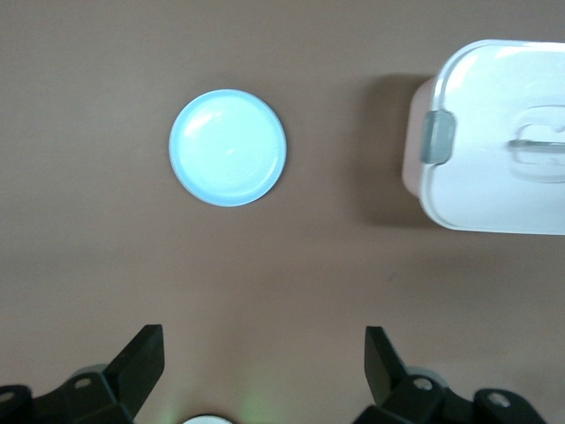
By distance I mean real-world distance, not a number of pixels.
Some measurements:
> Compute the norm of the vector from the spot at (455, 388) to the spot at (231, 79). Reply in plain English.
About 73.5 cm.
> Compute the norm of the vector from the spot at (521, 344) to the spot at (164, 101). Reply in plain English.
About 81.1 cm.
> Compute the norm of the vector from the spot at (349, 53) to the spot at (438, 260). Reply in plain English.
About 39.5 cm.
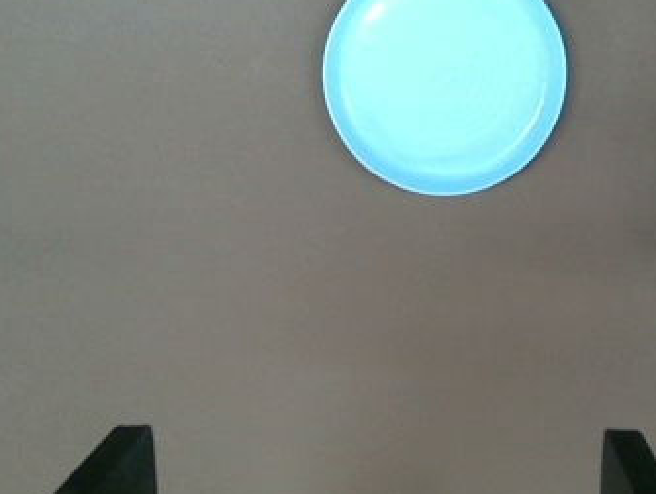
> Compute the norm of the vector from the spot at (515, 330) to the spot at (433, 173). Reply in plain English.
About 15.1 cm.
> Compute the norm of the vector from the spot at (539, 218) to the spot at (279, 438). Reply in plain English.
About 30.0 cm.
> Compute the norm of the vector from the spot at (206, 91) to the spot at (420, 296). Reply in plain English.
About 24.1 cm.
